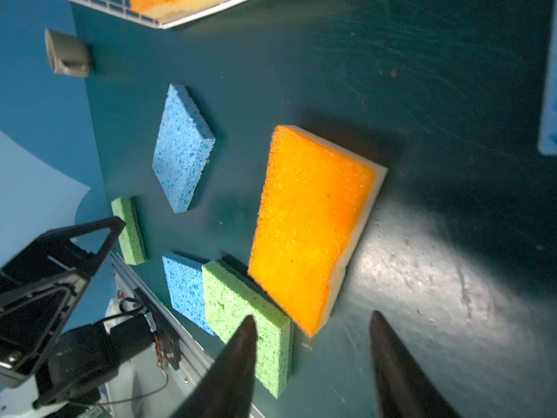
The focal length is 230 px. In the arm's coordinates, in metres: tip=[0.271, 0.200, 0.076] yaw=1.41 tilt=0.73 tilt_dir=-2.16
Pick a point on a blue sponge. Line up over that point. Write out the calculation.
Blue sponge: pixel (186, 140)
Where the gripper would land: (373, 260)
Offset right in the image: about -0.194 m
Offset up in the image: about 0.071 m
Image right, in the arm's axes = (cos(yaw), sin(yaw)) = (cos(1.41), sin(1.41)) = (0.160, 0.987)
Image up, in the arm's axes = (-sin(yaw), cos(yaw)) = (-0.987, 0.160)
Move = offset right * image right + offset up * image up = -0.194 * (0.160, 0.987) + 0.071 * (-0.987, 0.160) = (-0.101, -0.180) m
Goal = tip + move = (0.271, 0.200) + (-0.101, -0.180) = (0.170, 0.020) m
Distance to move = sqrt((-0.101)^2 + (-0.180)^2) = 0.206 m
Lined up to begin with (within 0.02 m)? 0.206 >= 0.02, so no
